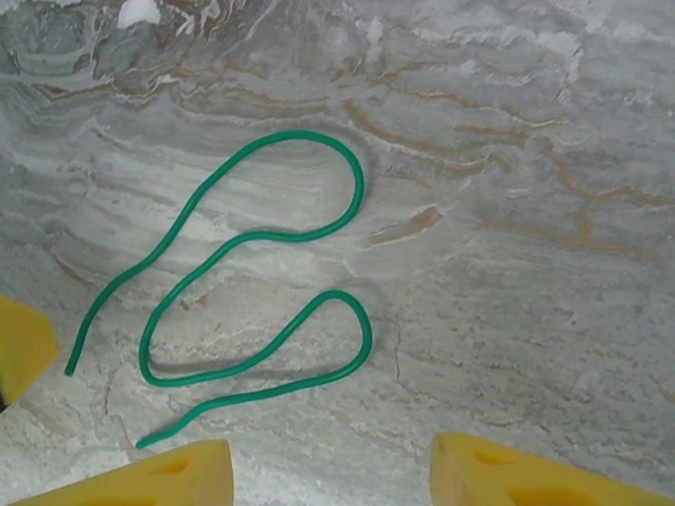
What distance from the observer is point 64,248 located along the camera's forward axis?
207 millimetres

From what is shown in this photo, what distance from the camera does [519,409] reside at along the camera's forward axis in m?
0.15

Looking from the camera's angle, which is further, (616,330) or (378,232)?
(378,232)

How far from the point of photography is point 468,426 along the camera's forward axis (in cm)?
15.3

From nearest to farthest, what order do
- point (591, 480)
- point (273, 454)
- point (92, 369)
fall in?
point (591, 480)
point (273, 454)
point (92, 369)

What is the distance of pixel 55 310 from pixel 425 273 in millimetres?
150

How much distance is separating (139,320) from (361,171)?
0.10m

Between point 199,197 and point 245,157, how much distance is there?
23 mm

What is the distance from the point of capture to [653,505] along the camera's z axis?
0.212 ft

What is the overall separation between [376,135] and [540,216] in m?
0.06

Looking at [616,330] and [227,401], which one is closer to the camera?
[616,330]

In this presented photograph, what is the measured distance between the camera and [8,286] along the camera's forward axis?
214mm

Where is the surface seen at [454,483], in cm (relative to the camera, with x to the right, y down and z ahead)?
(1.8, 3.6, 7.9)

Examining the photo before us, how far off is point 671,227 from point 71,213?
0.21 metres

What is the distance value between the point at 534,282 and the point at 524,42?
0.251ft

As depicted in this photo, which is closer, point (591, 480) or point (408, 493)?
point (591, 480)

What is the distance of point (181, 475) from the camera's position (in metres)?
0.07

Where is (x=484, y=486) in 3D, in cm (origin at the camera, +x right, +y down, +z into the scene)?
(2.0, 3.2, 7.0)

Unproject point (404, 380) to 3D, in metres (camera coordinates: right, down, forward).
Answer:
(0.021, 0.040, 0.160)

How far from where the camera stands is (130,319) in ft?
0.63

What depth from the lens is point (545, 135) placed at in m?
0.16

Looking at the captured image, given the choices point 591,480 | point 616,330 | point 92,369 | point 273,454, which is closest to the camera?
point 591,480

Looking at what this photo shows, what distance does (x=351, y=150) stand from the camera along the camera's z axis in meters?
0.18
